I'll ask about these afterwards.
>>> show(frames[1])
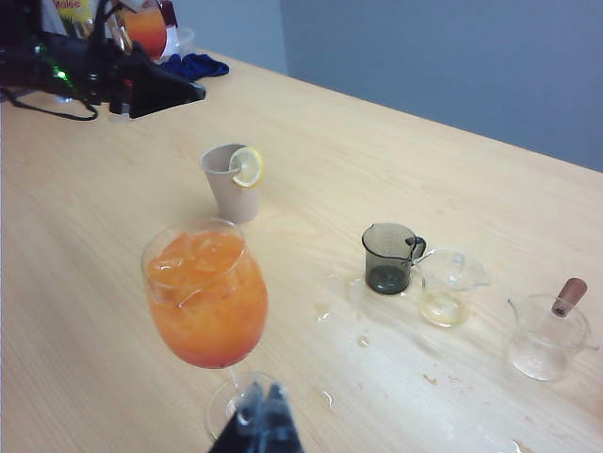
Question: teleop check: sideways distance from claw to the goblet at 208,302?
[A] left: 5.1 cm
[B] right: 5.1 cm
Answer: [A] left: 5.1 cm

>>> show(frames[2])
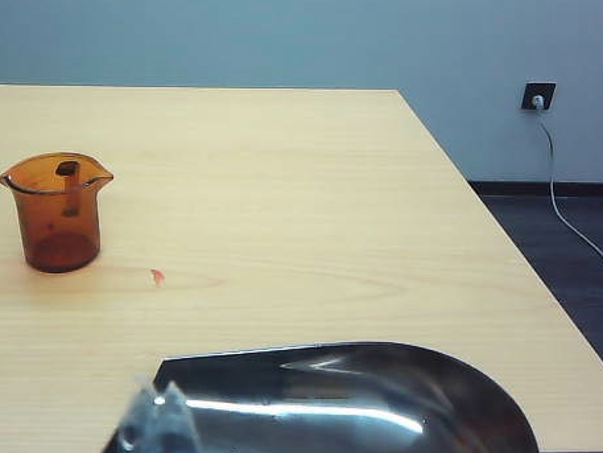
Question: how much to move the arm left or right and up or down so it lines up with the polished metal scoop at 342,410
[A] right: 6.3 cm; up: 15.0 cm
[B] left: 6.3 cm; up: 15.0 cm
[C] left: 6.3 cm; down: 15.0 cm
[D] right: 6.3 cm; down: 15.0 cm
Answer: [D] right: 6.3 cm; down: 15.0 cm

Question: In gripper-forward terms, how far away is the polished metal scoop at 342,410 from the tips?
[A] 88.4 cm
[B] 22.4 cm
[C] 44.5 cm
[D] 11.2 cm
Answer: [D] 11.2 cm

